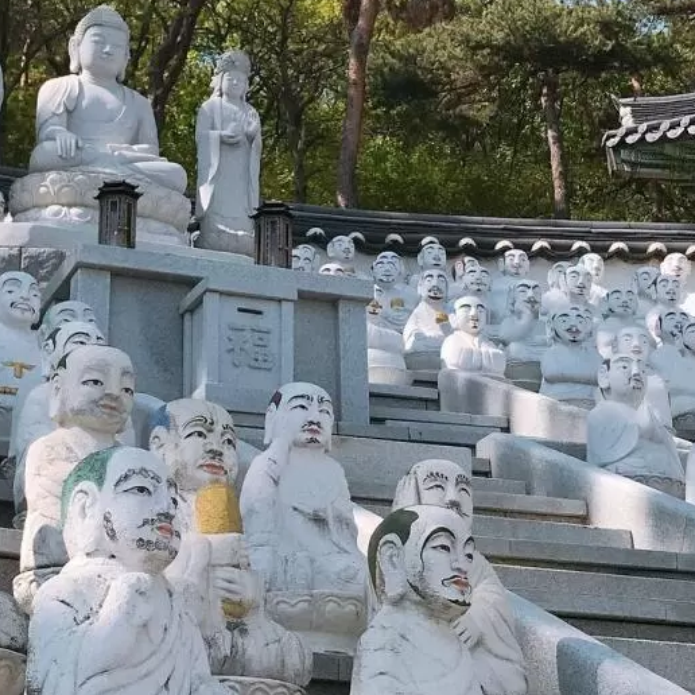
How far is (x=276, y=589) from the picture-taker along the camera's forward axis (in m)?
7.22

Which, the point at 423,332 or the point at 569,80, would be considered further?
the point at 569,80

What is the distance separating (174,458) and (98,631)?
5.40 feet

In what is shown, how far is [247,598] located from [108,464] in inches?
41.6

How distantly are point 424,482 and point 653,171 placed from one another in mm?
15111

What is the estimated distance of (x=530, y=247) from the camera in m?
19.8

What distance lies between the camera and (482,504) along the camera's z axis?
31.7 ft

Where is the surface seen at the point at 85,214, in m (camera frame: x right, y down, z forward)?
(-1.76, -0.89, 13.88)

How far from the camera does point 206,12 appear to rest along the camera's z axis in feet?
101

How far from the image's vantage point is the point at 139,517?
5.29 metres

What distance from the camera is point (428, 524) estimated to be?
5890 mm

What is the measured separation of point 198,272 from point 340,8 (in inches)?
832

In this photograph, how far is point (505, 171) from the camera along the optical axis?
30172 mm

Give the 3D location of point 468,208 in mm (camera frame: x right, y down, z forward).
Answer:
(1781, -2060, 30461)

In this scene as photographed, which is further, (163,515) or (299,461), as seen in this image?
(299,461)

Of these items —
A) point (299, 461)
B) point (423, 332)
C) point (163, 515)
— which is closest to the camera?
point (163, 515)

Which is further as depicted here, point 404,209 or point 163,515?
point 404,209

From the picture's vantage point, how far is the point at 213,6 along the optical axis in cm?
3080

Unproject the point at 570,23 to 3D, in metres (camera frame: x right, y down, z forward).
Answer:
(2.90, -4.22, 26.75)

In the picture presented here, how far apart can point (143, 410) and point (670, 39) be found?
20.5m

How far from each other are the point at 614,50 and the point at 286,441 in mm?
20375

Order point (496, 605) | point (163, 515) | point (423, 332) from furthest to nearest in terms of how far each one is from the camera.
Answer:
point (423, 332), point (496, 605), point (163, 515)

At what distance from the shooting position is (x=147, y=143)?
14.5m
